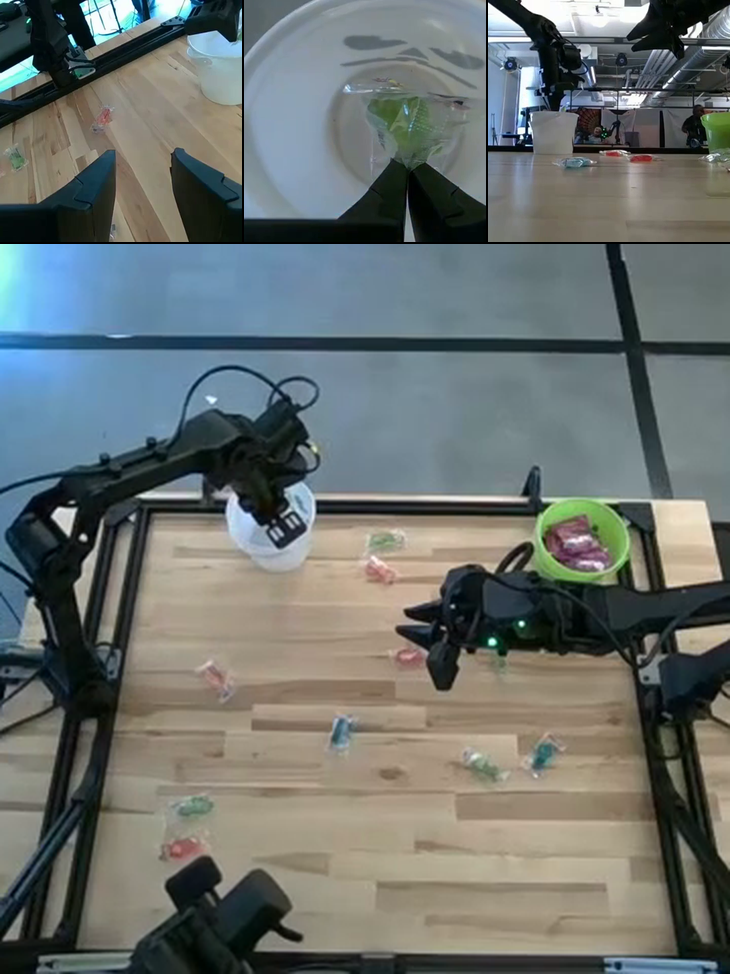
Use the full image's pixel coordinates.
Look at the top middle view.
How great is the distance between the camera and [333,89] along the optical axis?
0.624 ft

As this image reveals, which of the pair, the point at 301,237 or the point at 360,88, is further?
the point at 360,88

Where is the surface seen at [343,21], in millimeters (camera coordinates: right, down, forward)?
(-10, -45, 115)

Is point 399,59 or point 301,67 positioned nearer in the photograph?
point 301,67

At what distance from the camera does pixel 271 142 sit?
0.461 feet

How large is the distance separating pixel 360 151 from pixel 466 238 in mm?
169

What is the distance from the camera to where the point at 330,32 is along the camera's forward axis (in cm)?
12.2

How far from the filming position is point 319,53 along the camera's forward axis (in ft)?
0.46

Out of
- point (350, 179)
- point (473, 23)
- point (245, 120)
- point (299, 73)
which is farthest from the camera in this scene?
point (350, 179)

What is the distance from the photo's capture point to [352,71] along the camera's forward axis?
0.613ft

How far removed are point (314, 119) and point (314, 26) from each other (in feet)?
0.28

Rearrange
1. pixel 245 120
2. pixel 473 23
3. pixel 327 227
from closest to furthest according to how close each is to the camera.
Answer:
pixel 327 227 < pixel 473 23 < pixel 245 120

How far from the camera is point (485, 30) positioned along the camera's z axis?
0.310 ft

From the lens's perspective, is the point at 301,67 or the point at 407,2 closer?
the point at 407,2

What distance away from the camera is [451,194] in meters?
0.07

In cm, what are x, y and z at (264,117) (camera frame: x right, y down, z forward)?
(-5.1, -0.2, 13.2)

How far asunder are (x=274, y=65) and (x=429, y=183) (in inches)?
3.40

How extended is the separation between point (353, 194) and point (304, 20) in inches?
5.69

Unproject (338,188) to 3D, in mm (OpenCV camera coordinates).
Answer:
(-20, 52, 197)

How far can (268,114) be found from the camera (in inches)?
5.26

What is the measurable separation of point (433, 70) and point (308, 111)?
9.4 cm

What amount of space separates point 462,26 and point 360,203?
8.1 centimetres

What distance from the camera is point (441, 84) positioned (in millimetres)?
186
